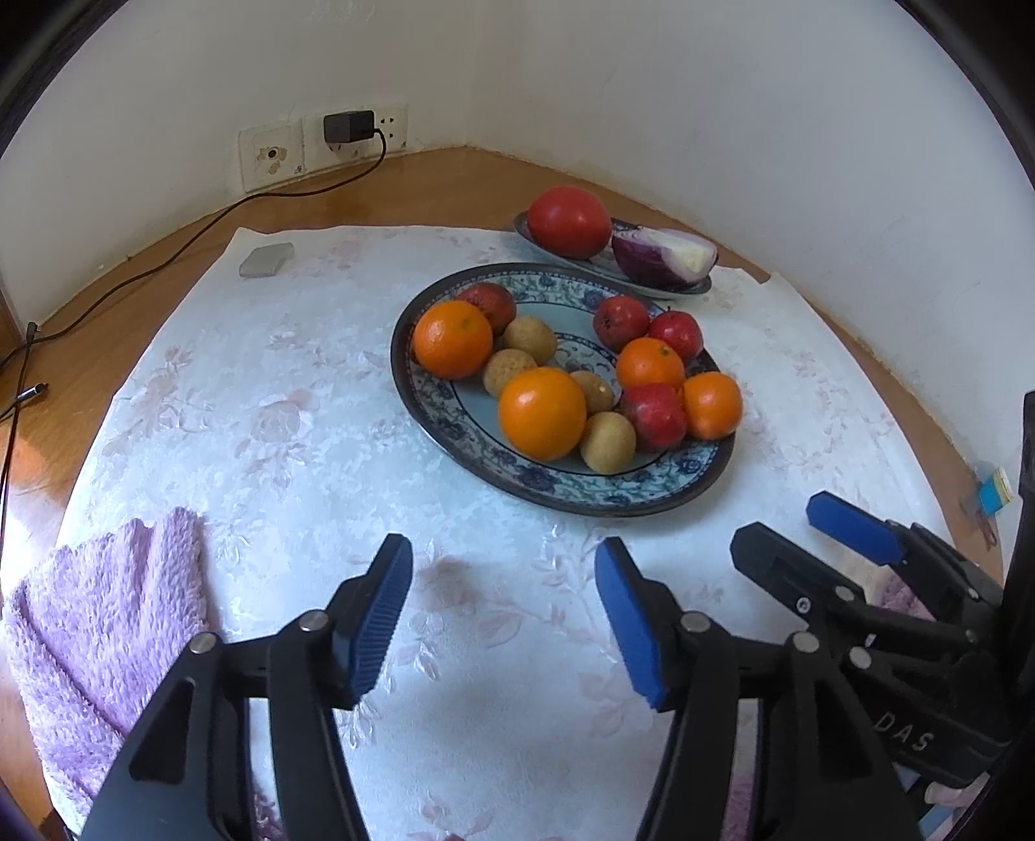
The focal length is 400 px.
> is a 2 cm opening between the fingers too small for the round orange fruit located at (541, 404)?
yes
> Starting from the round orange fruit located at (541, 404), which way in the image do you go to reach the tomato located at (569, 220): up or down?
up
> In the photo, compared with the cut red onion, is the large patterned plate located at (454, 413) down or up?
down
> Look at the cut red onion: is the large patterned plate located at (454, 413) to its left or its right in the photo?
left
